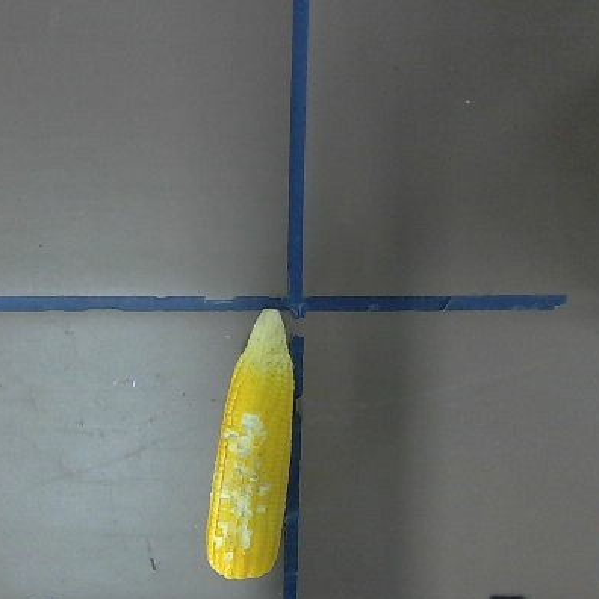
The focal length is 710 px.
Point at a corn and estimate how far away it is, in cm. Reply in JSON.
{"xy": [247, 507], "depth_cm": 44.7}
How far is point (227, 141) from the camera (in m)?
0.450
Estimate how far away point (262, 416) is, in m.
0.437
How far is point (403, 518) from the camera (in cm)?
50.3
